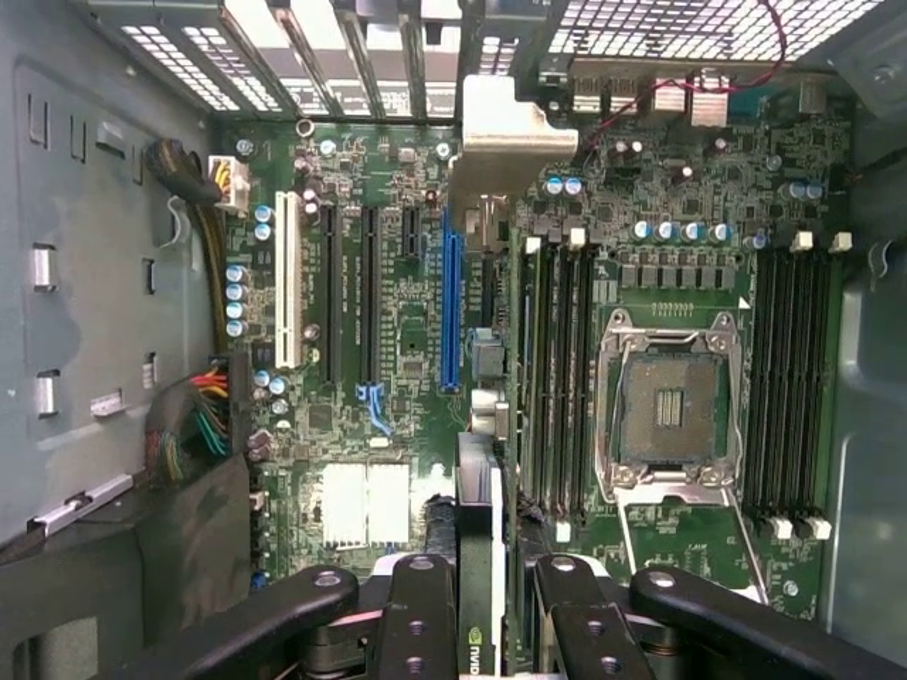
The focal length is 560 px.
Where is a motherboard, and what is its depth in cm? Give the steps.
Location: (644, 303)
Edges: (251, 359), (832, 359)
Span in pixels = 832 - 251 = 581 px
True span: about 30.4 cm
Depth = focal length * true span / span in pixels = 560 * 30.4 / 581 = 29.3 cm
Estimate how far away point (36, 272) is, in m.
0.163
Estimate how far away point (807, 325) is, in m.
0.290
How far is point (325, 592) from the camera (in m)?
0.092
